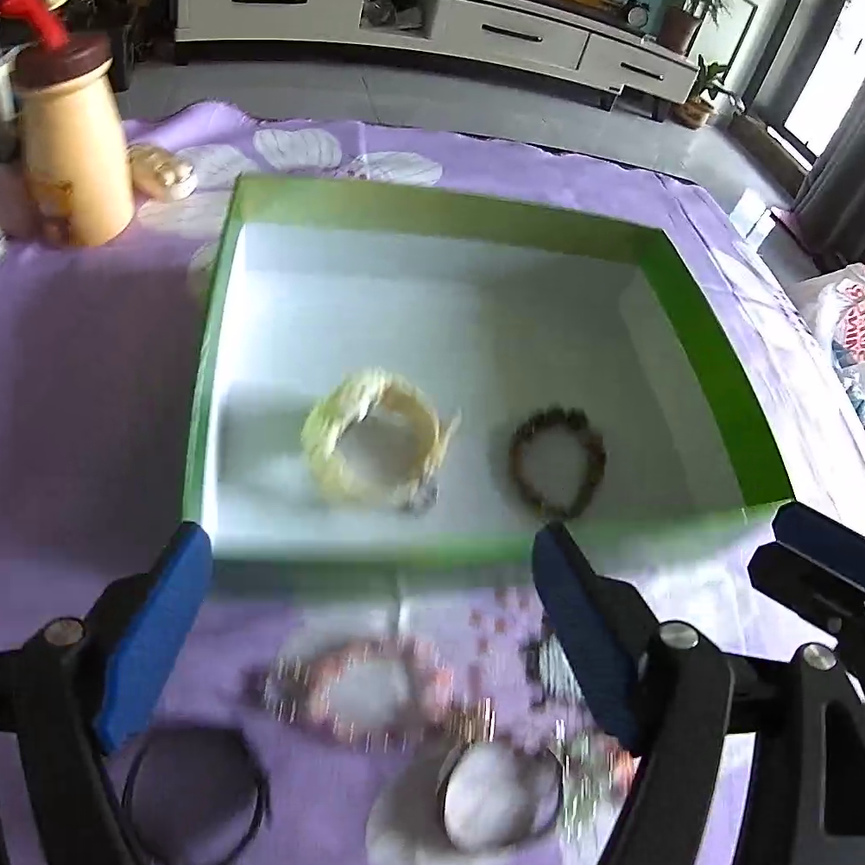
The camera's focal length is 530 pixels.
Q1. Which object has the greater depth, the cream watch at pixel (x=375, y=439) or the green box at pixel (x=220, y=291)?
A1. cream watch

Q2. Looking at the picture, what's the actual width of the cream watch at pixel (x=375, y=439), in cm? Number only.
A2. 6.7

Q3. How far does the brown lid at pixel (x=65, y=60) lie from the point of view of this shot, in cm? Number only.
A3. 22.0

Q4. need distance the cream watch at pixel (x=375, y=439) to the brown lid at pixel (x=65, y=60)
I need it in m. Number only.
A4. 0.276

